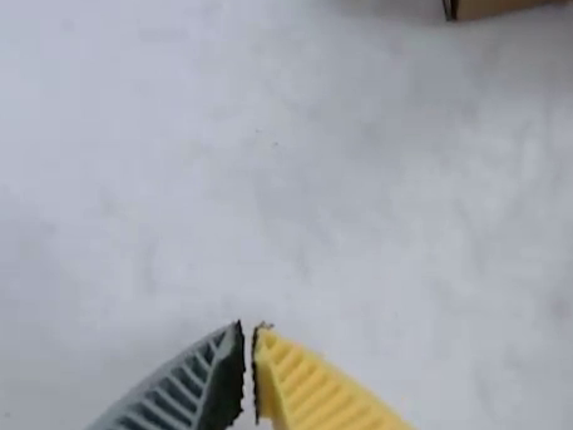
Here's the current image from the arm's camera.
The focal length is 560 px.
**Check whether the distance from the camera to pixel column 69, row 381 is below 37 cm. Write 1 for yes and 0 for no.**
1

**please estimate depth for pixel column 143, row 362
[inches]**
Somewhere near 6.3 in.

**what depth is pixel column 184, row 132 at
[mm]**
Roughly 179 mm.

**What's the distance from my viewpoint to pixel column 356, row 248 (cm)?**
Pixel column 356, row 248 sits about 15.5 cm away.

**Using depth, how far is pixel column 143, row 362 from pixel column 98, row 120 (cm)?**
I'd say 8.2 cm.

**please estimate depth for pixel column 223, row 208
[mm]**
167 mm from the camera.

